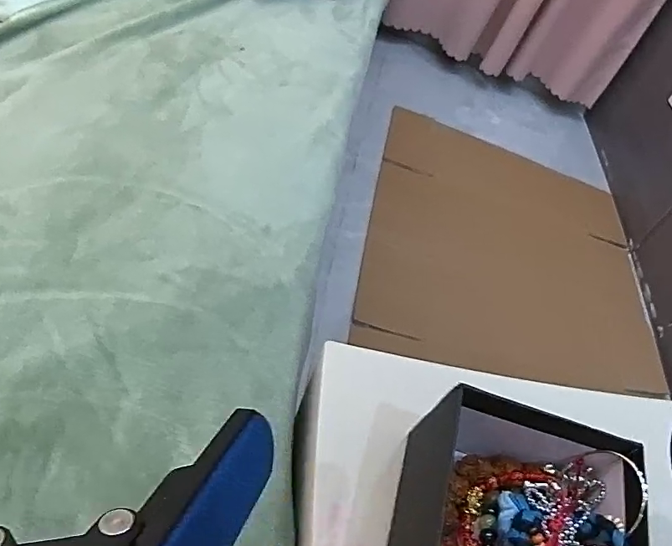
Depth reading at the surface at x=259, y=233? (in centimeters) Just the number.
31.0
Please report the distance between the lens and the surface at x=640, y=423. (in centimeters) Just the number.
28.9
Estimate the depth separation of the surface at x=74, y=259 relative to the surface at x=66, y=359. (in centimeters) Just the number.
3.5
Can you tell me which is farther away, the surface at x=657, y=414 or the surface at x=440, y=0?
surface at x=440, y=0
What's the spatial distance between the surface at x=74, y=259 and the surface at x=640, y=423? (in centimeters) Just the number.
36.1
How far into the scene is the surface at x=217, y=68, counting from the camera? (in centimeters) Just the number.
40.6
